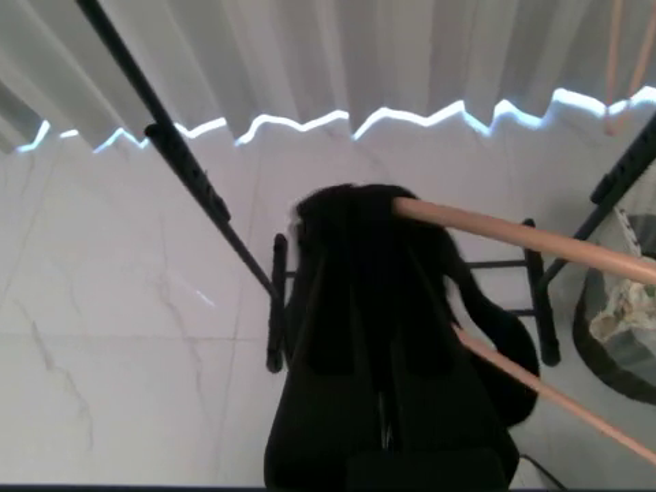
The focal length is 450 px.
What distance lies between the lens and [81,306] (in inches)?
52.27

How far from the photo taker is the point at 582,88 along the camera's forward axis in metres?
1.325

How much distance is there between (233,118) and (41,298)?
2.706ft

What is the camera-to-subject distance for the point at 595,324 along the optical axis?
799 millimetres

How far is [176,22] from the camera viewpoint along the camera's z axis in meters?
1.155

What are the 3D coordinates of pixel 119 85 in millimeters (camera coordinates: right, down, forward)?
(-647, -500, 1365)

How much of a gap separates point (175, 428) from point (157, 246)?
54.4 centimetres

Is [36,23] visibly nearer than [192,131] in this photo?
Yes

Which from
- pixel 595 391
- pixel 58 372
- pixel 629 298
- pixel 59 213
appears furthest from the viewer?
pixel 59 213

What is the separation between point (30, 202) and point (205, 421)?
995 mm

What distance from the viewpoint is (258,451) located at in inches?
43.45

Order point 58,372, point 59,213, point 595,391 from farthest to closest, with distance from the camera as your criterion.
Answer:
point 59,213 > point 58,372 > point 595,391

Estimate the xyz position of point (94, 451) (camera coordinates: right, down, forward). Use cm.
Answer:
(-61.3, 54.2, 114.8)

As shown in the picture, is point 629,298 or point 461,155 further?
point 461,155

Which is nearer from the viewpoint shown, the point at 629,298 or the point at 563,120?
the point at 629,298

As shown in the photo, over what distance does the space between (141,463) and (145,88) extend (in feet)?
3.192

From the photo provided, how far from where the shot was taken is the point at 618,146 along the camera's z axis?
1303 mm

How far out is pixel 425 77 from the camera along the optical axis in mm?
1302

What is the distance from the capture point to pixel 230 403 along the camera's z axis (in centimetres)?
116.1

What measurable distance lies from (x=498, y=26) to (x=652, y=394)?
937 mm

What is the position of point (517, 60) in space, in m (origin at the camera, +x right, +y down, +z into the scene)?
(0.520, -0.509, 1.213)

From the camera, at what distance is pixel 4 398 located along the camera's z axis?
1.234m

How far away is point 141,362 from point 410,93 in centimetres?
112.6
